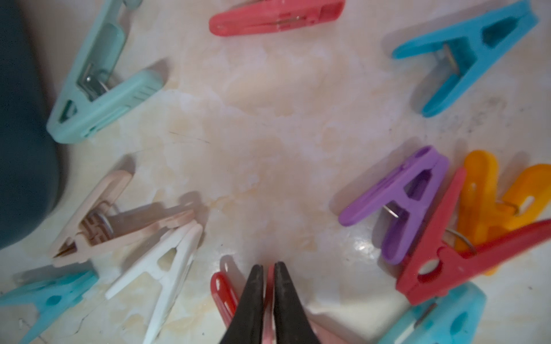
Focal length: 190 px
1. What's the depth of the red clothespin at (222, 290) in this frame?
Options: 2.1 inches | 4.1 inches
4.1 inches
2. From the camera, how far is the spot at (160, 267)?
Options: 8.6 inches | 4.3 inches | 35.1 inches | 17.4 inches
4.3 inches
3. Judge whether the spot at (248, 29) lies more than 2.6 inches away from the camera.
Options: No | Yes
Yes
4. How long would a straight line from the spot at (160, 267) to the red clothespin at (222, 290) be?
Options: 1.5 inches | 0.8 inches
1.5 inches
5. how far away is the spot at (236, 240) from the camera in this shot
Options: 2.0 inches | 8.2 inches | 1.0 inches | 4.1 inches
4.1 inches
6. Report the depth value at the spot at (259, 109).
Options: 3.8 inches | 2.0 inches
3.8 inches
